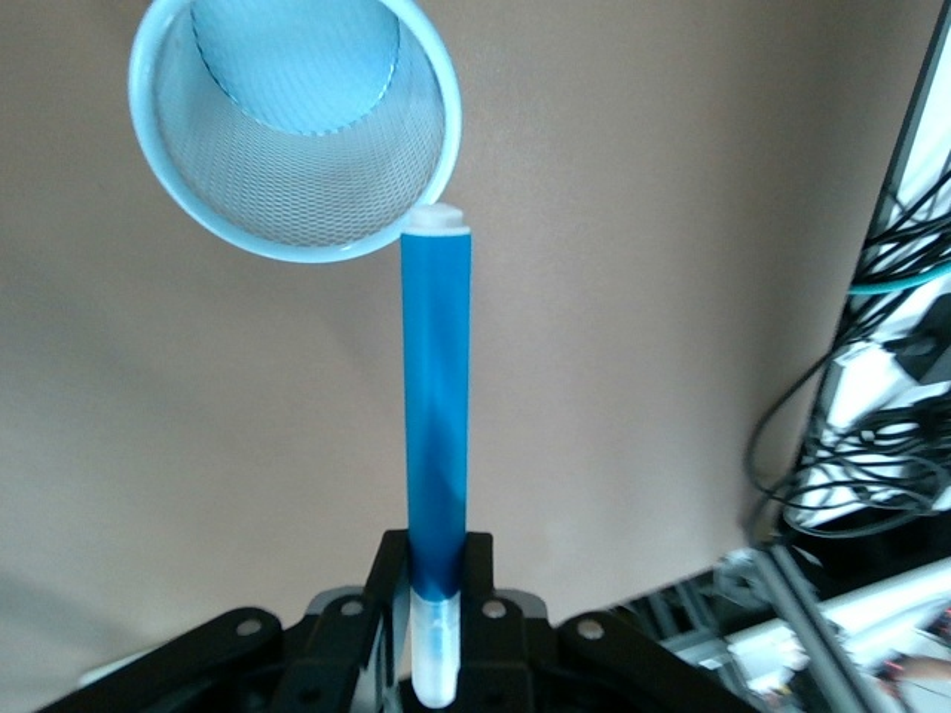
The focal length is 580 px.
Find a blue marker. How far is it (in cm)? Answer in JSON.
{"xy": [437, 238], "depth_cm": 10.9}
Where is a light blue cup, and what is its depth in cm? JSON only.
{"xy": [294, 122], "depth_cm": 24.4}
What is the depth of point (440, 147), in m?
0.179
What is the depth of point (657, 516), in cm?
62.7
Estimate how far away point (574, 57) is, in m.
0.262
